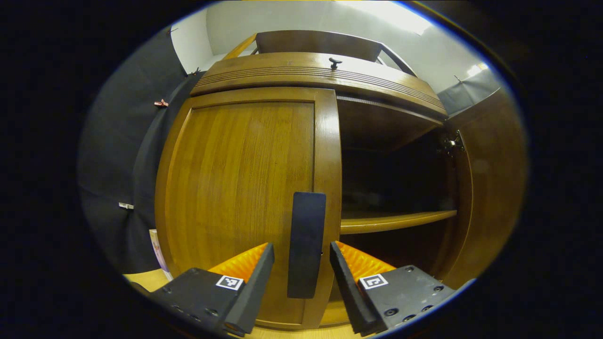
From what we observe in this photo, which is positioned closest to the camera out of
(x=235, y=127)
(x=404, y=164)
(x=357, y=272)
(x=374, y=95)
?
(x=357, y=272)

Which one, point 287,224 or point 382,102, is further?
point 382,102

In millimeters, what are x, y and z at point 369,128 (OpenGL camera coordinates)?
(160, 112, -314)

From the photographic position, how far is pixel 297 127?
0.18m

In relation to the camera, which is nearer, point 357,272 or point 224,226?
point 357,272

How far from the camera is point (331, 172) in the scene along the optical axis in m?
0.17

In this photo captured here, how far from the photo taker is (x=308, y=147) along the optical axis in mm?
174

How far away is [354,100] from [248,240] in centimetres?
27.5

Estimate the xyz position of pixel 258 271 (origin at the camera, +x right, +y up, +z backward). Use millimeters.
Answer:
(-30, -82, -82)

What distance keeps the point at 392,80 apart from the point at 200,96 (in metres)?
0.37

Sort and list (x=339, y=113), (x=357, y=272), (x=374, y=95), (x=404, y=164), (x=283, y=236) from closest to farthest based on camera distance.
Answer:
(x=357, y=272) < (x=283, y=236) < (x=374, y=95) < (x=339, y=113) < (x=404, y=164)

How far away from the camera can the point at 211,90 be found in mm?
199

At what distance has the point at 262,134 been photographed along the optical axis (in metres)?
0.18

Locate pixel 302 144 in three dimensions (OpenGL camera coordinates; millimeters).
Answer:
(2, 36, -175)

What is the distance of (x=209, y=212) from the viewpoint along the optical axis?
157 millimetres

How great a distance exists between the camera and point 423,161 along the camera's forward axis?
30.0 centimetres

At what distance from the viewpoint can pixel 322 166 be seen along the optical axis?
0.17 m

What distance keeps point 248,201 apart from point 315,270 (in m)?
0.11

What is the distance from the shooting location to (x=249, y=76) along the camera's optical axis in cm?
20.3

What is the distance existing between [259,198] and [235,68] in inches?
11.18

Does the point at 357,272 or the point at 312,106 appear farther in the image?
the point at 312,106

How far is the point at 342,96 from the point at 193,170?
0.25 m

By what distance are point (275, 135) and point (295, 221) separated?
116mm
